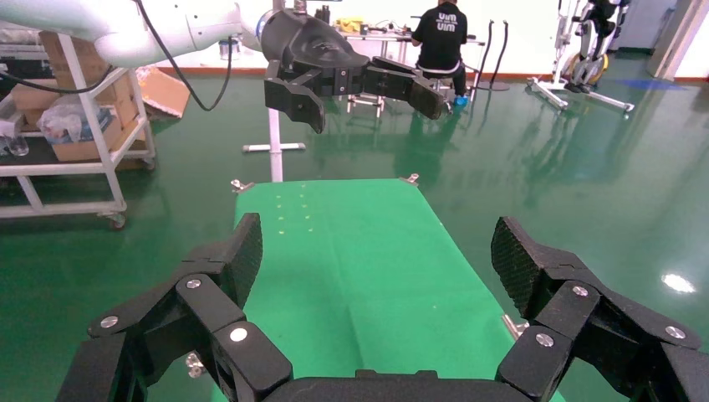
the green table at pixel x=351, y=250 depth (from camera): 95.5cm.
the point at x=378, y=223 depth (from camera): 105.6cm.
the point at x=433, y=337 depth (from camera): 72.9cm.
the point at x=351, y=215 depth (from camera): 108.8cm.
